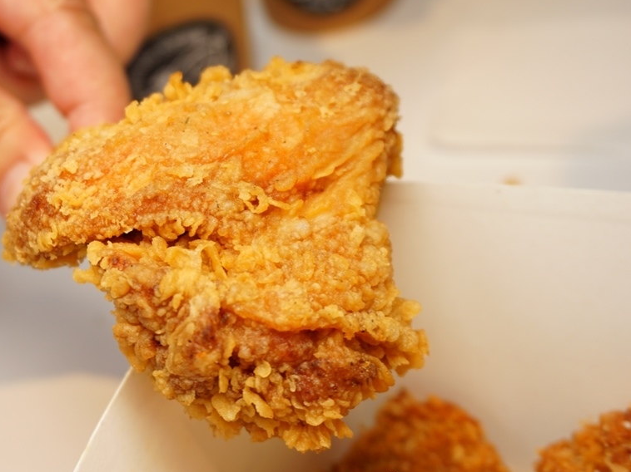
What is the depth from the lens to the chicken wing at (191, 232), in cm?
23.0
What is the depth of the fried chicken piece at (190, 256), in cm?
23.0
